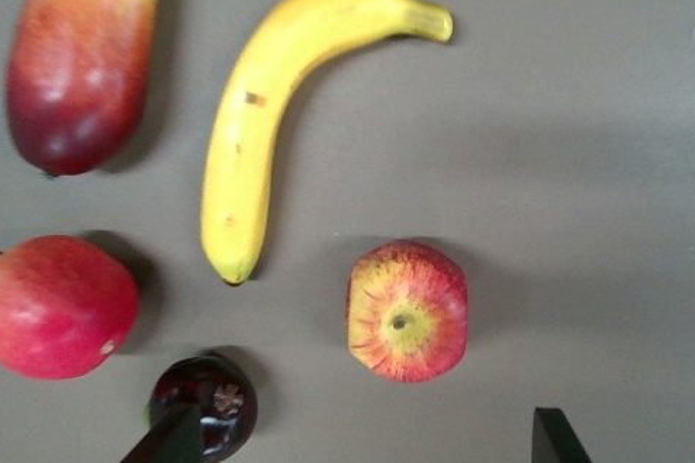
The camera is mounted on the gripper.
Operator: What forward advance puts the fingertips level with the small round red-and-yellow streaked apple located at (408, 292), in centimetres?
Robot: About 11.4 centimetres along the axis.
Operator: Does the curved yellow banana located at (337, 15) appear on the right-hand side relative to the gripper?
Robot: No
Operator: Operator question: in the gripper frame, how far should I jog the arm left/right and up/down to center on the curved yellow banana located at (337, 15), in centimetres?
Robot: Shift 2.3 centimetres to the left and 15.7 centimetres up.
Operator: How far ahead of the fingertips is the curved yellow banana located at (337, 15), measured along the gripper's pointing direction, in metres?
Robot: 0.134 metres more.
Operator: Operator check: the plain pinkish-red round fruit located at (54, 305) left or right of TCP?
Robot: Left, judging by the image.
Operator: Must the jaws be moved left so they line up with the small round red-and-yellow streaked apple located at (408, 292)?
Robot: No
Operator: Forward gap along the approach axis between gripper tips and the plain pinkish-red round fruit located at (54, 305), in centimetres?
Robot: Estimated 12.0 centimetres.
